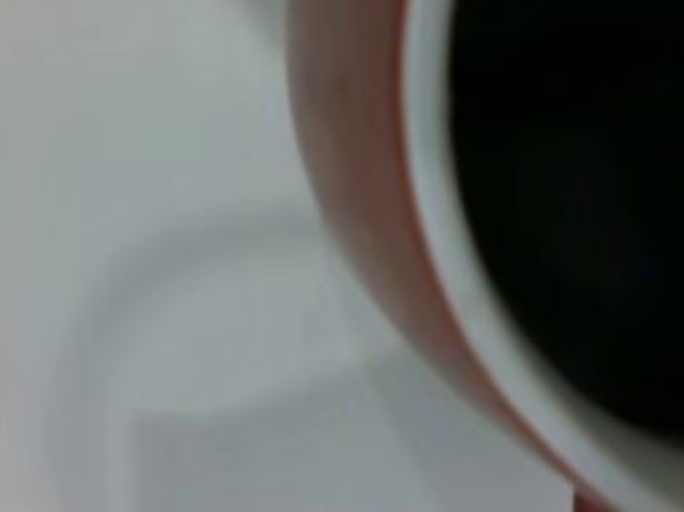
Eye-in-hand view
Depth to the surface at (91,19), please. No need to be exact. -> approx. 7 inches
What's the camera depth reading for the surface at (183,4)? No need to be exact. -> approx. 7 inches
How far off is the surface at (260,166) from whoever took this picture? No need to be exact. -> approx. 7 inches
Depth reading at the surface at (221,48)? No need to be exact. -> approx. 7 inches
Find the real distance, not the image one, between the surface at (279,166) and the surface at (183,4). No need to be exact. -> approx. 1 inch
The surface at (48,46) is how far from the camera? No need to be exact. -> approx. 7 inches
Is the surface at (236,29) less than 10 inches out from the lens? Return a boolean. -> true
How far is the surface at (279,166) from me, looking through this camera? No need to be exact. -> approx. 7 inches
